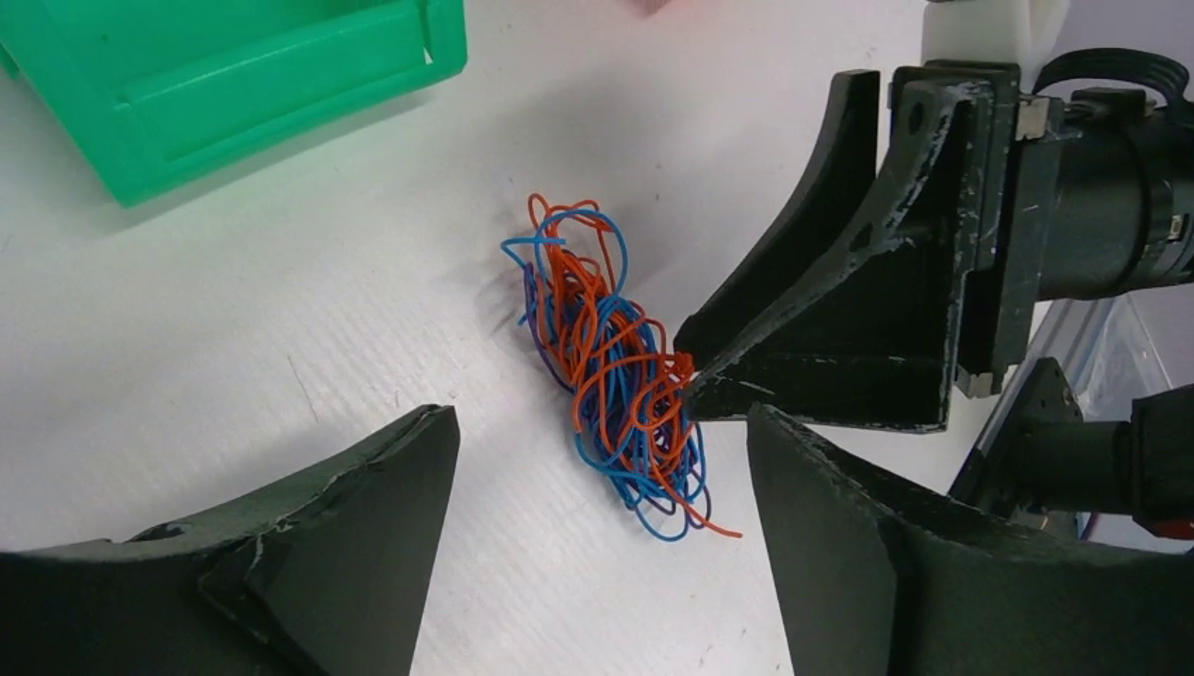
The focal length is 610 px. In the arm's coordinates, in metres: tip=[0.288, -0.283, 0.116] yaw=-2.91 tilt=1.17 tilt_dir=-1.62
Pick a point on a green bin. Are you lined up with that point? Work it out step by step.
Green bin: pixel (180, 83)
Where the gripper would land if lowered vertically: (451, 437)
Error right in the image: about -0.096 m
Error up in the image: about 0.086 m
Image right, in the arm's axes = (cos(yaw), sin(yaw)) = (cos(-2.91), sin(-2.91)) = (-0.973, -0.230)
Image up, in the arm's axes = (-sin(yaw), cos(yaw)) = (0.230, -0.973)
Move = error right * image right + error up * image up = -0.096 * (-0.973, -0.230) + 0.086 * (0.230, -0.973) = (0.113, -0.062) m
New position = tip + move = (0.288, -0.283) + (0.113, -0.062) = (0.401, -0.345) m
Distance to move = sqrt(0.113^2 + (-0.062)^2) = 0.129 m
Lined up (within 0.02 m)? 0.129 >= 0.02, so no
